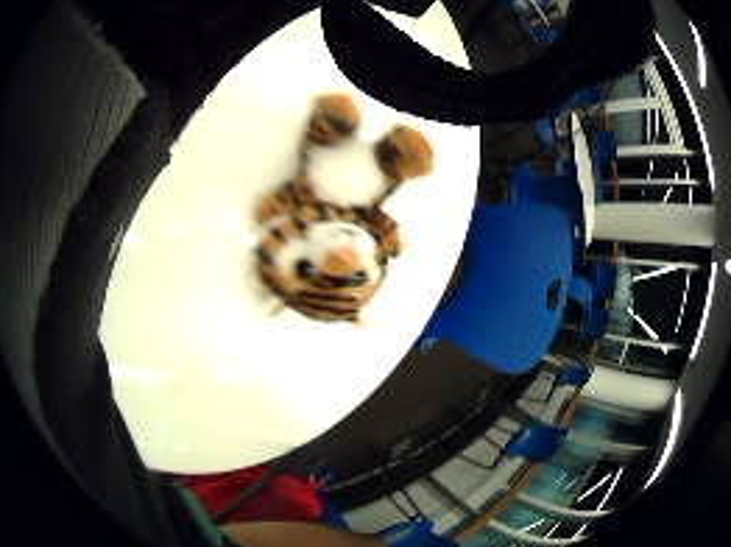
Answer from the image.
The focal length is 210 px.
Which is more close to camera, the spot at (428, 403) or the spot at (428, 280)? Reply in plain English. Should be the spot at (428, 280).
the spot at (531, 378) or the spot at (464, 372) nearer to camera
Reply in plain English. The spot at (464, 372) is the nearer one.
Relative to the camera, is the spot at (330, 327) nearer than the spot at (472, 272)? Yes.
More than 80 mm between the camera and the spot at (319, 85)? Yes.
